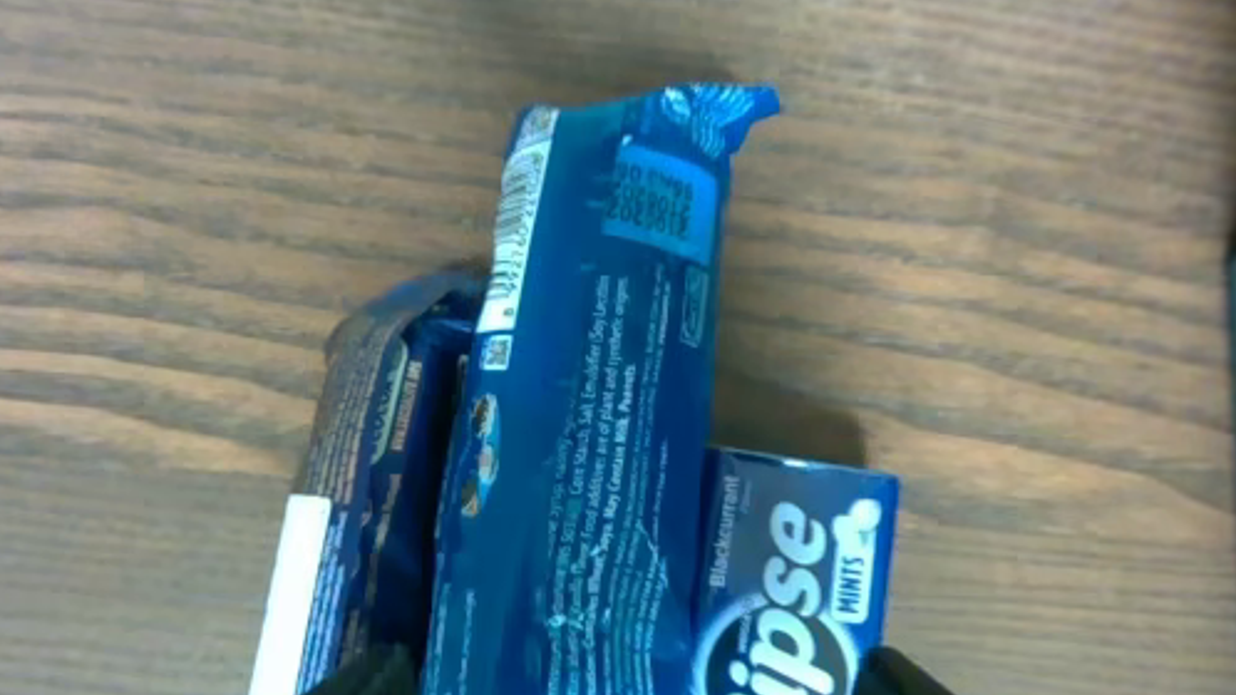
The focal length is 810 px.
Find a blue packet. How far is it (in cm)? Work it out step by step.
Location: (567, 507)
Endpoints: (452, 447), (699, 486)
Size in the image = sqrt((699 - 452)^2 + (486 - 447)^2) = 250 px
True size: about 4.4 cm
Distance from the camera = focal length * true size / size in the image = 810 * 4.4 / 250 = 14.3 cm
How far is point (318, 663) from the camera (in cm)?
13.7
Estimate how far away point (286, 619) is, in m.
0.14
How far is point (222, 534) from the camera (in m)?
0.17
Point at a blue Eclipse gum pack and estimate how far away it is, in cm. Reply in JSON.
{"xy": [800, 517], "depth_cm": 15.0}
